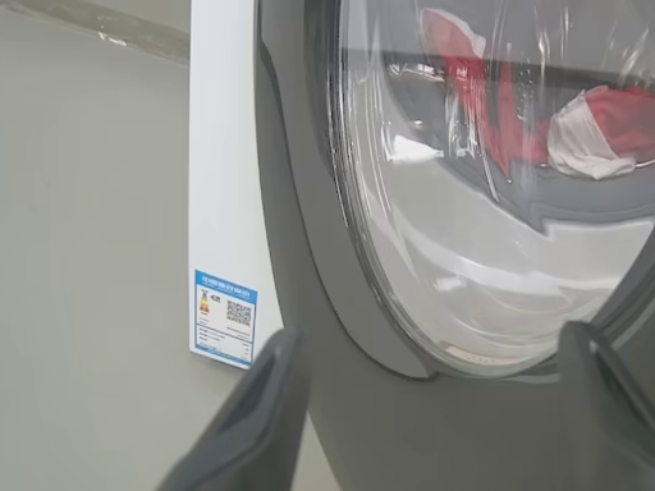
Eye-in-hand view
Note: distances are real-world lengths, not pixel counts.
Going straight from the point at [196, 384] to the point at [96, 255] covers 262 millimeters.
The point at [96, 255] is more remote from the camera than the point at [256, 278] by 246 millimeters.
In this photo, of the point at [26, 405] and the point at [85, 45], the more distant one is the point at [85, 45].
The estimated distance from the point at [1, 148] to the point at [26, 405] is 536 millimeters.
